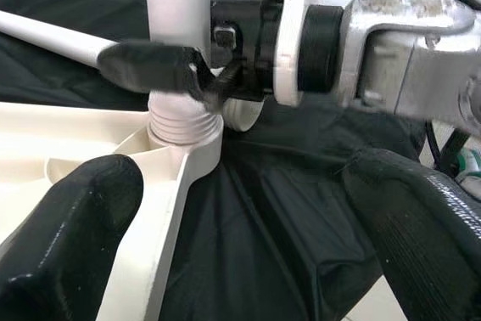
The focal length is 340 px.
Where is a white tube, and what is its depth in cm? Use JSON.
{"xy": [82, 47], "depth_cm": 28.3}
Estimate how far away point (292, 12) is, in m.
0.155
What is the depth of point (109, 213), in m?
0.078
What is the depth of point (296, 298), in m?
0.155
